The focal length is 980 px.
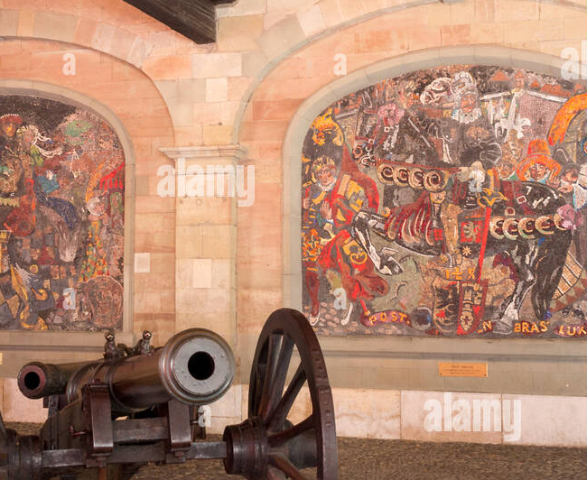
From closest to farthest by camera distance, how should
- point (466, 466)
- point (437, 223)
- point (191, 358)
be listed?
point (191, 358) → point (466, 466) → point (437, 223)

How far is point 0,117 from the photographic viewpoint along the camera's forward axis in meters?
10.2

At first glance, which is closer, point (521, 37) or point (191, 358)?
point (191, 358)

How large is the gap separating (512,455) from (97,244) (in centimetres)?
441

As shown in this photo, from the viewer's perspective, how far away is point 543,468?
25.0 feet

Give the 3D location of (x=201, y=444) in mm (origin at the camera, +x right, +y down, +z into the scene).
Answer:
(-405, 901, 4328)

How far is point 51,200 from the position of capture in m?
9.93

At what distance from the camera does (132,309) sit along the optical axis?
9.56 meters

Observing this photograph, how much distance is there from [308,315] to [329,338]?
1.01 ft

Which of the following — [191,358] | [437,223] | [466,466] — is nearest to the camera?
[191,358]

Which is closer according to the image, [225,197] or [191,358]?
[191,358]

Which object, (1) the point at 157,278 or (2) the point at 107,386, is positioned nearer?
(2) the point at 107,386

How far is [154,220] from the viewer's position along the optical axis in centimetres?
956

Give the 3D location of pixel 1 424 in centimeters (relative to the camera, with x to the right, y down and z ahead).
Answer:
(-131, 83, 433)

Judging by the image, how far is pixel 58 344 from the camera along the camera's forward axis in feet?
31.6

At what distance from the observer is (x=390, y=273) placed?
914 centimetres

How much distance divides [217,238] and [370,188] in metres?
1.50

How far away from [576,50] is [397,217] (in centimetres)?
213

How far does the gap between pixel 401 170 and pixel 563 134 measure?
1.45 metres

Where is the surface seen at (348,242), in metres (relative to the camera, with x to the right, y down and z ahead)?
(0.50, 0.02, 9.24)

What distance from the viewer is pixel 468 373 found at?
8.87 meters

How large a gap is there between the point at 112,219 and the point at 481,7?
4.05 metres

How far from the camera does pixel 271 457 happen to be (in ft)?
14.1
